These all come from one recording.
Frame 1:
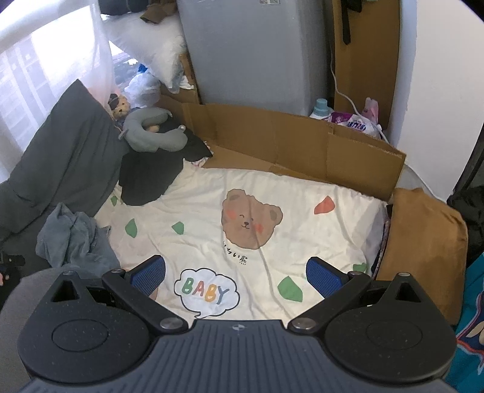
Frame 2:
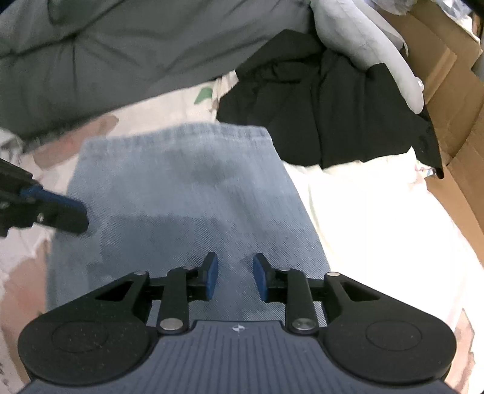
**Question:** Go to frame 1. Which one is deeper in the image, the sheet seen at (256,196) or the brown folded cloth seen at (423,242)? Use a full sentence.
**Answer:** Of the brown folded cloth seen at (423,242) and the sheet seen at (256,196), the one sitting further away is the sheet.

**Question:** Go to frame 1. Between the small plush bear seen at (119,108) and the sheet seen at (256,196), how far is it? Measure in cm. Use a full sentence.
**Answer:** The Euclidean distance from the sheet seen at (256,196) to the small plush bear seen at (119,108) measures 71.1 centimeters.

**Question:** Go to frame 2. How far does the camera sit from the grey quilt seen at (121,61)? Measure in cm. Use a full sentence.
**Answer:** The z-distance from the camera to the grey quilt seen at (121,61) is 30.8 centimeters.

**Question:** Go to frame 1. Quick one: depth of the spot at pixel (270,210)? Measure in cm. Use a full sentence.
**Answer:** The spot at pixel (270,210) appears at a camera distance of 69.0 centimeters.

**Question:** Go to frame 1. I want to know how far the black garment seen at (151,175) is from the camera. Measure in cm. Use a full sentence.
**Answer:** Seen from the camera, the black garment seen at (151,175) lies at a depth of 80.0 centimeters.

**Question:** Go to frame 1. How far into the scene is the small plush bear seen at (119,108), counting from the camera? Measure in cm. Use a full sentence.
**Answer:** The depth of the small plush bear seen at (119,108) is 82.8 centimeters.

